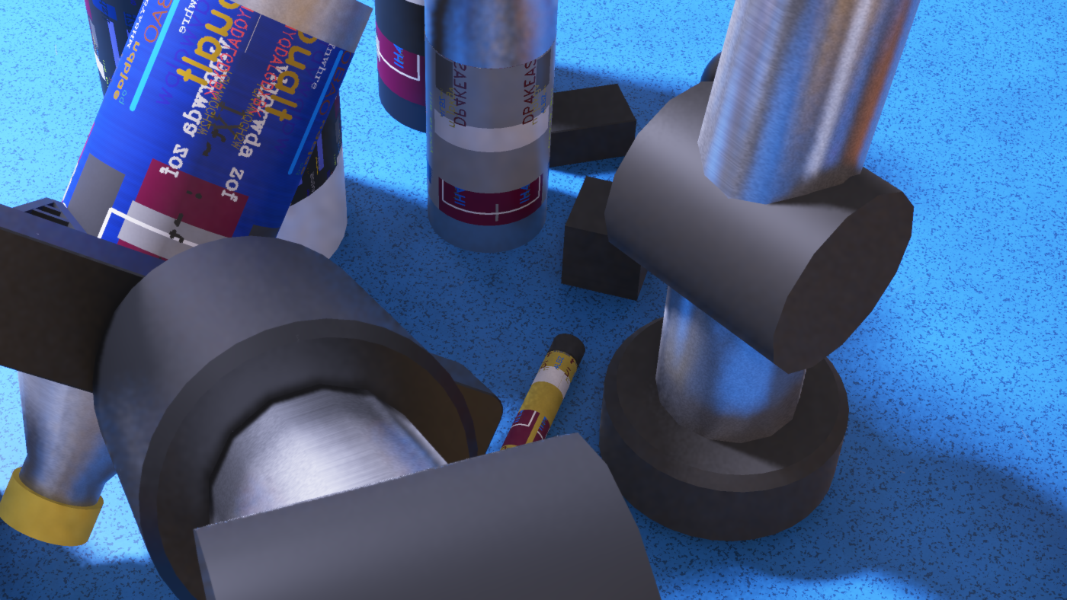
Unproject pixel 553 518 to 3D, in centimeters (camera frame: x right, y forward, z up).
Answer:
(0.3, 24.9, -3.4)

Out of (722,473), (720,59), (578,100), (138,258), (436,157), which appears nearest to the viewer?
(138,258)

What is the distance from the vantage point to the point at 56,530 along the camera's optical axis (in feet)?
1.625

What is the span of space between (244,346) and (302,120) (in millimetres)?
175

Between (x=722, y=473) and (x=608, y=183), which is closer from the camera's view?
(x=722, y=473)

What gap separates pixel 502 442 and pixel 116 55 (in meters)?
0.193

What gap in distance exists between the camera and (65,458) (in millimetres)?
489

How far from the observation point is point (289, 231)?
1.996ft

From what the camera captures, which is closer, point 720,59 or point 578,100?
point 720,59

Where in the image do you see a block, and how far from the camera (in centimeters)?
(591,126), 67.3 centimeters

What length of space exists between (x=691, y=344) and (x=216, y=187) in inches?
6.21

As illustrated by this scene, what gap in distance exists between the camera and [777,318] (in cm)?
45.8

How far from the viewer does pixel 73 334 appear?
373mm

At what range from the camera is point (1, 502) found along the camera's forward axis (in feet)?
1.643

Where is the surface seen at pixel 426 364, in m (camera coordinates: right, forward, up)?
(-0.022, 0.329, -0.013)

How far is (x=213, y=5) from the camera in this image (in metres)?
0.457

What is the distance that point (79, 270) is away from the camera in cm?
36.9

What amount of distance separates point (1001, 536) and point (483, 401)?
0.227 m
